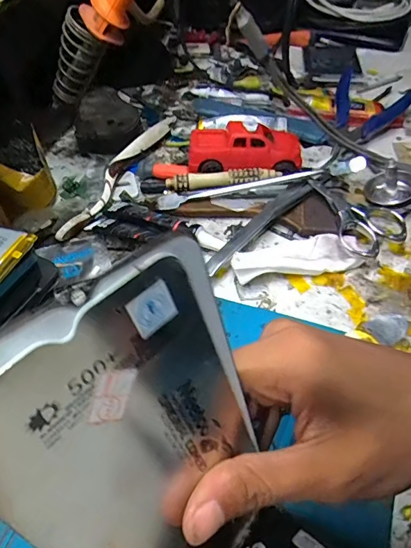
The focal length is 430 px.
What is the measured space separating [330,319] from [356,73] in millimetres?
330

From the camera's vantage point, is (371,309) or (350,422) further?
(371,309)

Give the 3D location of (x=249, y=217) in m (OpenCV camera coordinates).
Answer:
(0.035, -0.045, 0.339)

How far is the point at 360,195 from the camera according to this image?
13.13 inches

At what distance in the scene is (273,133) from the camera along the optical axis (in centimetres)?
36.8

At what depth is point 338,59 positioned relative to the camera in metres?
0.500

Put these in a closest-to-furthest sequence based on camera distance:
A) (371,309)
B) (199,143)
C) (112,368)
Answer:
1. (112,368)
2. (371,309)
3. (199,143)

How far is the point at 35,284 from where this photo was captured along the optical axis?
25.2 cm

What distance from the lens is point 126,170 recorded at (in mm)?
388

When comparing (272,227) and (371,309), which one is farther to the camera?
(272,227)

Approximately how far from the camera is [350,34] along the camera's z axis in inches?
21.05

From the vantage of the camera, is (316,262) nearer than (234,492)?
No

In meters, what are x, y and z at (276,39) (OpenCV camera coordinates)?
(0.085, -0.281, 0.513)

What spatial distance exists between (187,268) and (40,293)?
0.545 ft

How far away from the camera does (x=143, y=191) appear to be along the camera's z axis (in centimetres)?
36.6

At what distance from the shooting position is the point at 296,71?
1.654 feet

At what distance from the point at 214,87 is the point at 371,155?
20.2cm

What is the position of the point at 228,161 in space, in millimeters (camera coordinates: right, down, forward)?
(19, -92, 352)

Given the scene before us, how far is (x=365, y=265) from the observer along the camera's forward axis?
30.2 centimetres

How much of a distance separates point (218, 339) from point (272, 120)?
31.8 centimetres

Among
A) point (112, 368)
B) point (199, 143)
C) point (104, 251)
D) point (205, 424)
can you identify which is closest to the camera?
point (112, 368)

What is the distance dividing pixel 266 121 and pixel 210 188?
0.346ft

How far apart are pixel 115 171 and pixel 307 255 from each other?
17.9cm
